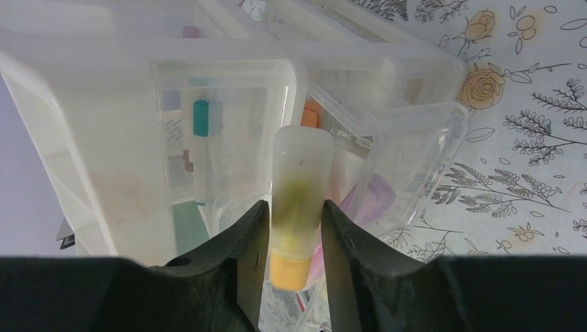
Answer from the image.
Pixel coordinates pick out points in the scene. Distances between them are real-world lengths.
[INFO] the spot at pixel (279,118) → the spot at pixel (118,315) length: 124 mm.
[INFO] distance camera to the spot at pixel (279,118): 150 mm.
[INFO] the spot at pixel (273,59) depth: 136 mm.
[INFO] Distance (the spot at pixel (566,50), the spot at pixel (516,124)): 44 mm.
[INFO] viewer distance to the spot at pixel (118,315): 34 mm.
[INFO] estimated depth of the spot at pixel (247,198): 175 mm.
